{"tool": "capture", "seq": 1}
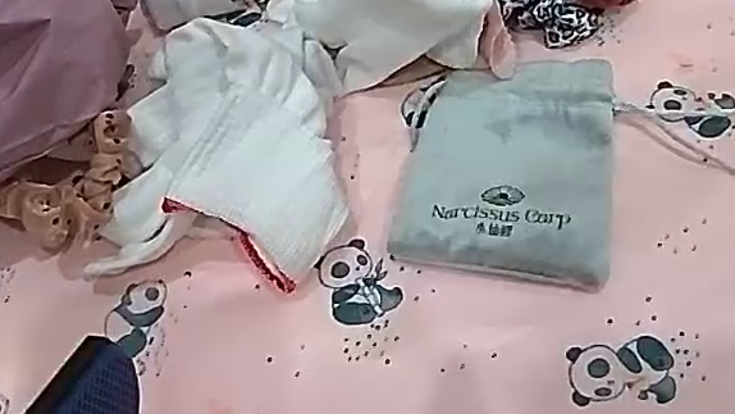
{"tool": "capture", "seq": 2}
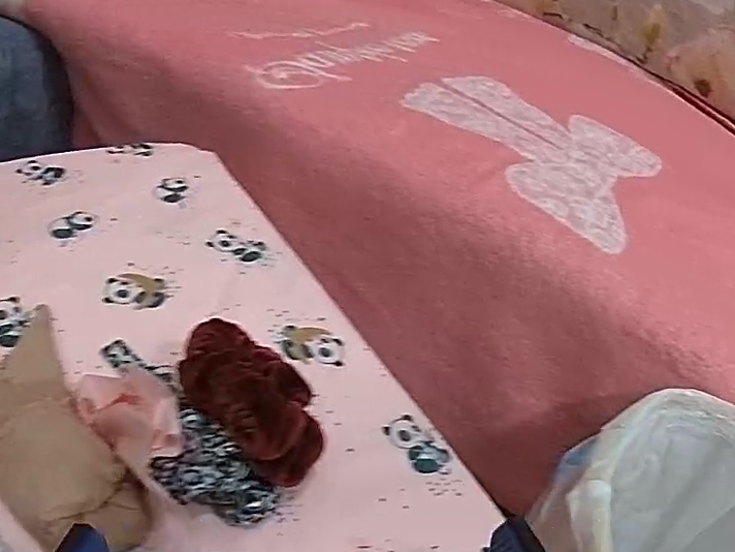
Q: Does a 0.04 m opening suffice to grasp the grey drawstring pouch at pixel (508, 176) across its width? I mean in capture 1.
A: No.
